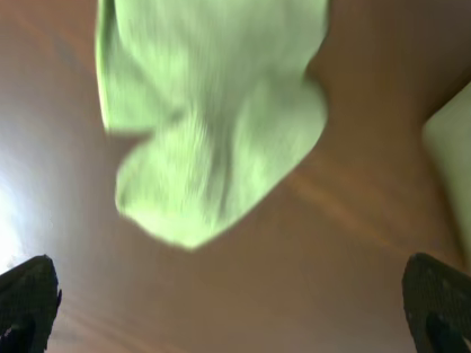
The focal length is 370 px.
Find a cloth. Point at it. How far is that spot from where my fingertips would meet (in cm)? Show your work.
Where the fingertips would meet: at (223, 282), depth ≈ 9.5 cm
Cloth: at (211, 12), depth ≈ 27.4 cm
Forward = object depth - fingertip depth = 27.4 - 9.5 = 17.9 cm
Right of the fingertips ≈ -1.0 cm
Down from the fingertips ≈ -13.6 cm
Total distance = √(forward² + right² + down²) = √(17.9² + (-1.0)² + (-13.6)²) = 22.5 cm
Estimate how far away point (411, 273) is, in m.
0.09
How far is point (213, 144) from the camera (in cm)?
28.5
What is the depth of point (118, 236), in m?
0.28
